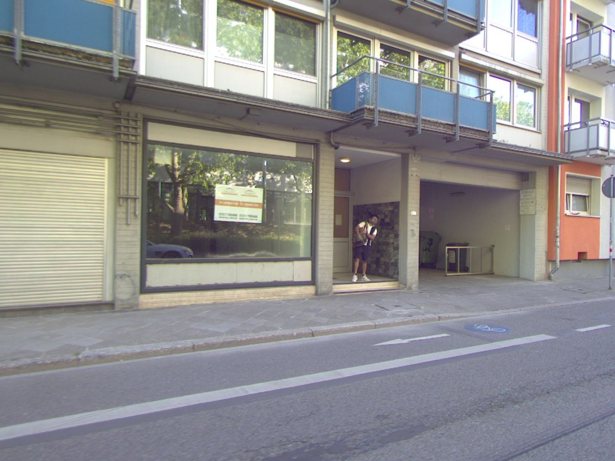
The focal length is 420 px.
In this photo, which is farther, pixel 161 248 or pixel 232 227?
pixel 161 248

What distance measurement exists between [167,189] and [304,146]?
426 inches

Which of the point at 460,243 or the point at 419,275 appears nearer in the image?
the point at 419,275

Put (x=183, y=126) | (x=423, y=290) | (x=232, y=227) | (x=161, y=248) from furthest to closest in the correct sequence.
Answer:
(x=161, y=248) → (x=232, y=227) → (x=423, y=290) → (x=183, y=126)

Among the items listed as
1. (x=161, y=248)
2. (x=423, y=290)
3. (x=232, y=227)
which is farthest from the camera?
(x=161, y=248)

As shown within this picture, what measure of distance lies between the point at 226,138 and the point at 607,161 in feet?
43.7

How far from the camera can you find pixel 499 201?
14138 mm

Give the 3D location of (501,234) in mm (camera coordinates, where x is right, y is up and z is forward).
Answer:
(6745, -118, 14068)

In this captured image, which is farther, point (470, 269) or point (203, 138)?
point (470, 269)

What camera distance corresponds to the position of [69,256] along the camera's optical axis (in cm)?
722

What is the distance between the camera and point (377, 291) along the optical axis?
9815mm

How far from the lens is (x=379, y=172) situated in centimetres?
1139

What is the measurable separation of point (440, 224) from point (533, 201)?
13.8ft

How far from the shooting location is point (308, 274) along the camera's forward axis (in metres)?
9.34

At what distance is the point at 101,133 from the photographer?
24.3 ft

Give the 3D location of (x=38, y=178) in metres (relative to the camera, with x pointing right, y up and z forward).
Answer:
(-4.37, 0.82, 7.02)

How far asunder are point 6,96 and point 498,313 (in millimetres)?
9396

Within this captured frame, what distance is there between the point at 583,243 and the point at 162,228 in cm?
1835

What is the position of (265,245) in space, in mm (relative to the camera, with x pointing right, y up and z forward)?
(-1170, -413, 11895)

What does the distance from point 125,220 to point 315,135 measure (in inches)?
166

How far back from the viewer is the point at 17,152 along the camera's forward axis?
6.89 m

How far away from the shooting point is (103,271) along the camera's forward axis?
7456mm

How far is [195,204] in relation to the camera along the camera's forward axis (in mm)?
20351
